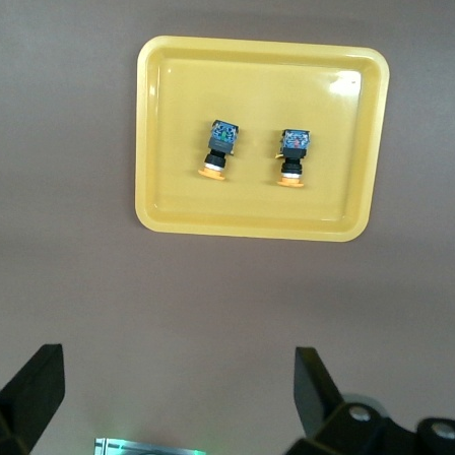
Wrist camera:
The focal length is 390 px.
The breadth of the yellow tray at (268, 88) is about 331 millimetres.
